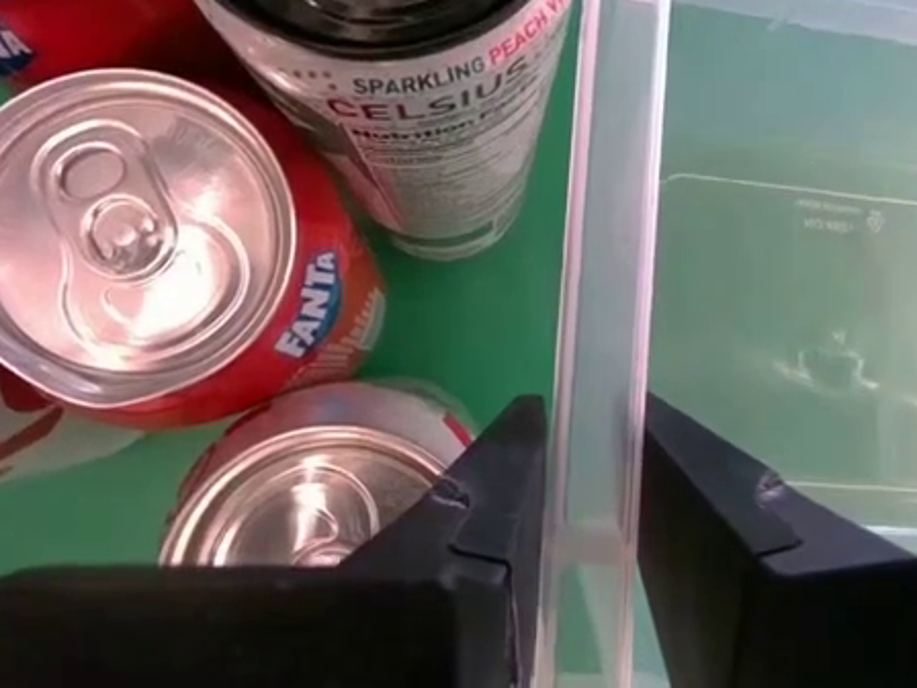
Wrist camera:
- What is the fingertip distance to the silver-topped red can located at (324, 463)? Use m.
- 0.044 m
